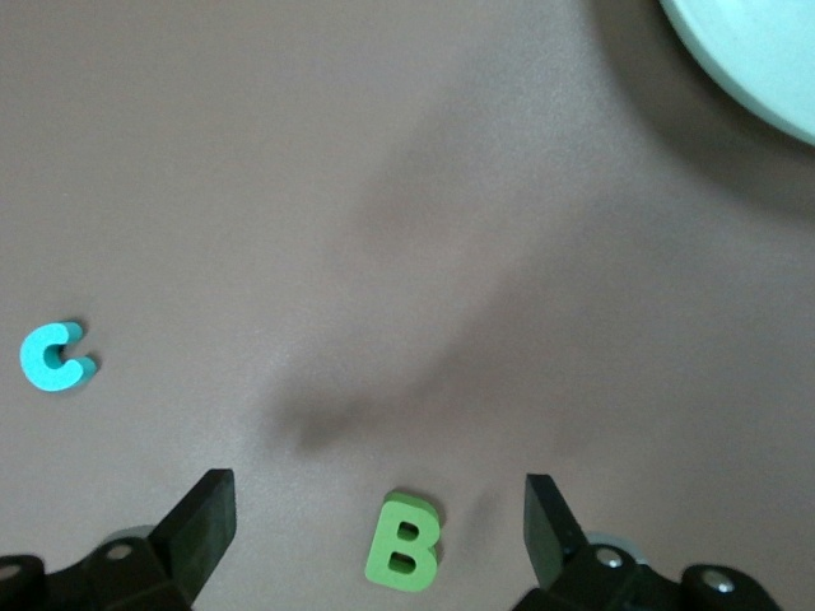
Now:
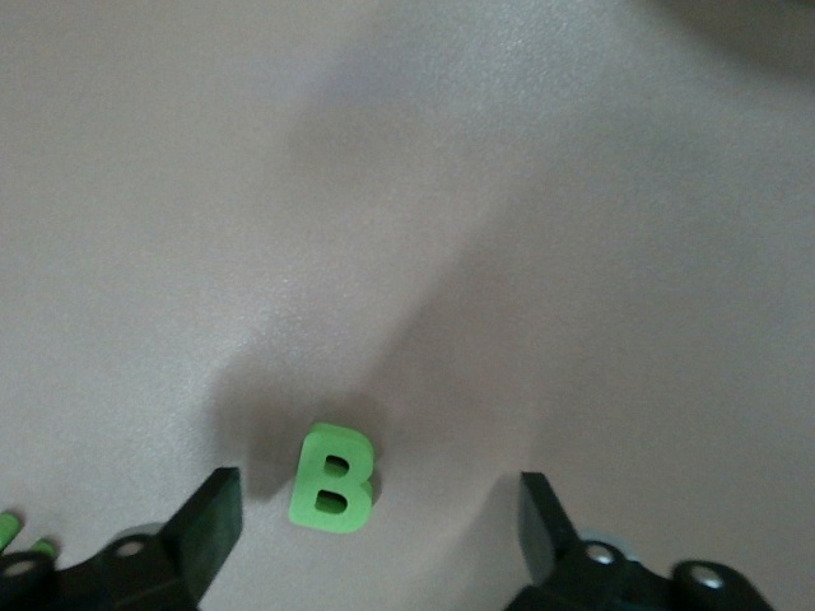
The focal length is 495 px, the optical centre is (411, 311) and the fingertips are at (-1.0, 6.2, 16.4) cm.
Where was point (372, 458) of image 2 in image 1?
[438, 526]
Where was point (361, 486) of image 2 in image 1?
[428, 550]
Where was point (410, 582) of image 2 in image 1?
out of view
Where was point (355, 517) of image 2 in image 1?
[423, 577]
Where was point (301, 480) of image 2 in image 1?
[377, 542]
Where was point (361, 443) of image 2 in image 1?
[429, 512]
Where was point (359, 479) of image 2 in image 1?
[427, 543]
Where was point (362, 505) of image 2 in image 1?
[428, 567]
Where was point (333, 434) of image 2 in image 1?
[406, 503]
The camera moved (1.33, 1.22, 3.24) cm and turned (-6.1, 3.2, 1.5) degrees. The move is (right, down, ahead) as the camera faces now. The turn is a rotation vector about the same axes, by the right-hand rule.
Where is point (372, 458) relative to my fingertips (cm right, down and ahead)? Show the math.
In image 1: (438, 526)
Lens distortion: small
Without the rotation = (438, 526) rotated by (6.1, -3.2, -1.5) degrees = (415, 465)
Disparity in x = 415 − 372 = 43 px
Pixels from centre = 415 − 411 = 4 px
Depth = (focal length × move right − pixels from centre × move ahead) / disparity = (495 × 1.33 − 4 × 3.24) / 43 = (658.35 − 12.96) / 43 = 645.39 / 43 = 15.0 cm
Right of the camera = (x − centre x) × depth / focal length = (372 − 411) × 15.0 / 495 = -1.2 cm
Down from the camera = (y − centre y) × depth / focal length = (458 − 311) × 15.0 / 495 = 4.5 cm
From the fingertips = (right, down, depth) − fingertips = (-1.2, 4.5, 15.0) − (-1.0, 6.2, 16.4) = (-0.2, -1.7, -1.4) cm
Would closing now pinch that exact spot? no
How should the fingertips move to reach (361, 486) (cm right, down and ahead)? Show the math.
In image 1: (428, 550)
Lens distortion: small
Without the rotation = (428, 550) rotated by (6.1, -3.2, -1.5) degrees = (405, 488)
Disparity in x = 405 − 361 = 44 px
Pixels from centre = 405 − 411 = -6 px
Depth = (focal length × move right − pixels from centre × move ahead) / disparity = (495 × 1.33 − (-6) × 3.24) / 44 = (658.35 − (-19.44)) / 44 = 677.79 / 44 = 15.4 cm
Right of the camera = (x − centre x) × depth / focal length = (361 − 411) × 15.4 / 495 = -1.6 cm
Down from the camera = (y − centre y) × depth / focal length = (486 − 311) × 15.4 / 495 = 5.4 cm
From the fingertips = (right, down, depth) − fingertips = (-1.6, 5.4, 15.4) − (-1.0, 6.2, 16.4) = (-0.6, -0.8, -1.0) cm
Would closing now pinch that exact spot? yes
